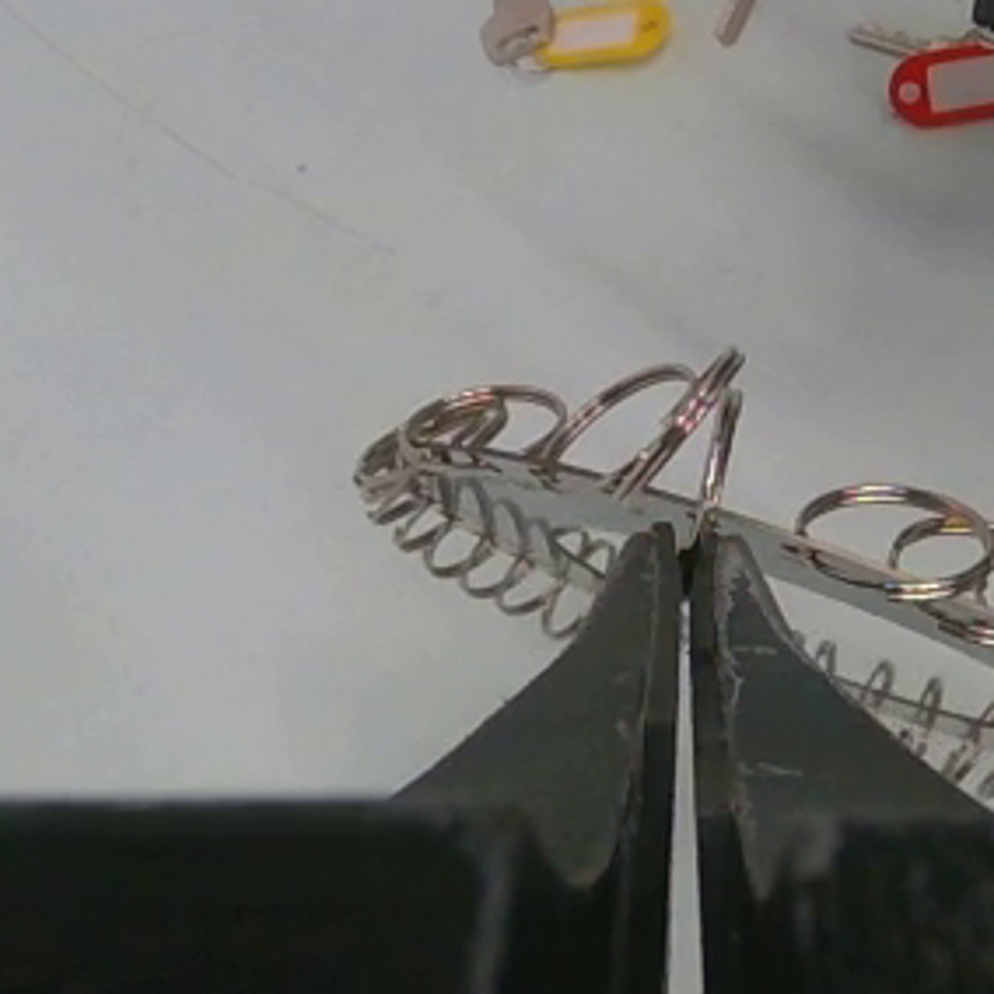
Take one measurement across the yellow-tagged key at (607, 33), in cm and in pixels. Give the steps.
Actual span ≈ 4.1 cm
Endpoints: (548, 42), (670, 25)
Apparent span = sqrt((670 - 548)^2 + (42 - 25)^2) = 123 px
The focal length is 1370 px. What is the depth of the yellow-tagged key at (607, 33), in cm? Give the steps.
Depth = focal length * actual span / apparent span = 1370 * 4.1 / 123 = 45.7 cm
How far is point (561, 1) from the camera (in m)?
0.455
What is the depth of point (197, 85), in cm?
47.5
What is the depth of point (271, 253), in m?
0.440
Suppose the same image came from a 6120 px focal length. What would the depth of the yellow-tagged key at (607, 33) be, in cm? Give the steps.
Depth = focal length * actual span / apparent span = 6120 * 4.1 / 123 = 204.0 cm
